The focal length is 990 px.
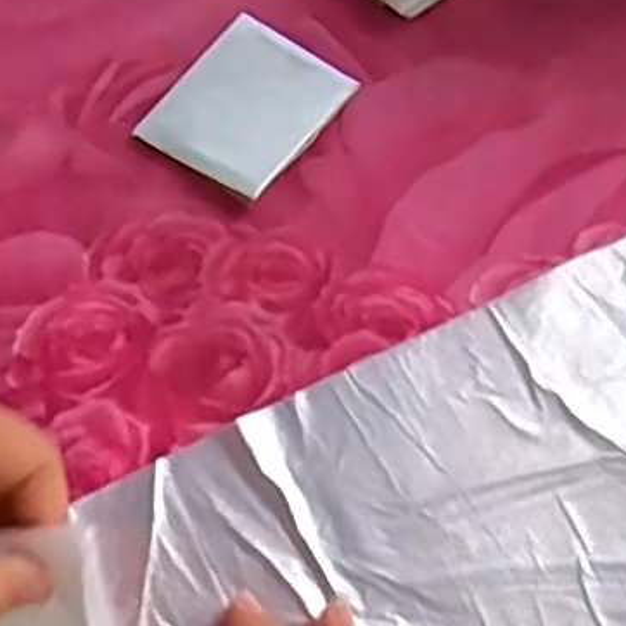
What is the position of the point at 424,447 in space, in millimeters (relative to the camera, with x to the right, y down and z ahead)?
(42, 50, 371)

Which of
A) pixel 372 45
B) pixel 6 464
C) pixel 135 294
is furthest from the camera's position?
pixel 372 45

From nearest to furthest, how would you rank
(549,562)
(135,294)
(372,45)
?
(549,562) < (135,294) < (372,45)

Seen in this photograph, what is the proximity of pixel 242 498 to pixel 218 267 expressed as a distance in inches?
3.72

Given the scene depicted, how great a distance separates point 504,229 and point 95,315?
17.1 centimetres

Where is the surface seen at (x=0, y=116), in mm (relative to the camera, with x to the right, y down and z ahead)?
(-132, -83, 416)

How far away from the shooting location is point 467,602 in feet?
1.150

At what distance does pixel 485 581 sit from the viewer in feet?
1.160

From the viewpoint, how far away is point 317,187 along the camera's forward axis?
417 mm

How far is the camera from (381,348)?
38.9cm

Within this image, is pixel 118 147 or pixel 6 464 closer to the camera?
pixel 6 464

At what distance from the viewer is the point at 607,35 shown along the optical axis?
0.455 metres

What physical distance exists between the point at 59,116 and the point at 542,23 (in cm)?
22.5

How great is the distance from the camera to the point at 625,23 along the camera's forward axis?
1.507ft

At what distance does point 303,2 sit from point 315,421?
0.202m

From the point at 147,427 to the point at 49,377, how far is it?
0.142 feet

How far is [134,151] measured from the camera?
0.420 m

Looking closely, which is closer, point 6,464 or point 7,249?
point 6,464

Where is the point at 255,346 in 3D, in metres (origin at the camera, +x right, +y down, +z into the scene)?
(-0.022, 0.013, 0.386)

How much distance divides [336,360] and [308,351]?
11 millimetres

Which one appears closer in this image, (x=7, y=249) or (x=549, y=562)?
(x=549, y=562)

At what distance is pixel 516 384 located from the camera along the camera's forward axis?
0.383 m

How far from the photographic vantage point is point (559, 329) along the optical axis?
0.393m
